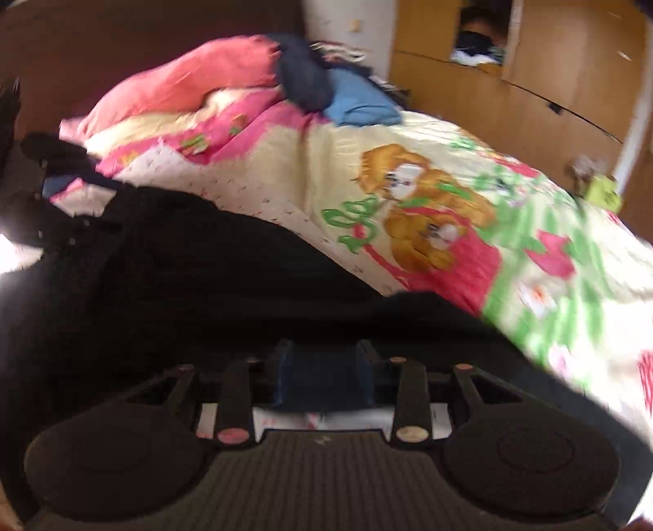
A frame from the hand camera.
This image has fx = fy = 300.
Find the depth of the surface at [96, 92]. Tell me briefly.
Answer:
56.8 centimetres.
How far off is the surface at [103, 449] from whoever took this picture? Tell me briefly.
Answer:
The surface at [103, 449] sits about 4.2 centimetres away.
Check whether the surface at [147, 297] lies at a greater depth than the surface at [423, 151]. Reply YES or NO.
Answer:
NO
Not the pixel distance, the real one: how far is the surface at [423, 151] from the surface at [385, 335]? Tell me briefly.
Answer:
It comes to 54.6 centimetres.
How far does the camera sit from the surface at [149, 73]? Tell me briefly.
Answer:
Close to 49.6 centimetres.
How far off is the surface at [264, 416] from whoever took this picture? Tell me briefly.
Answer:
Looks like 19.5 centimetres.
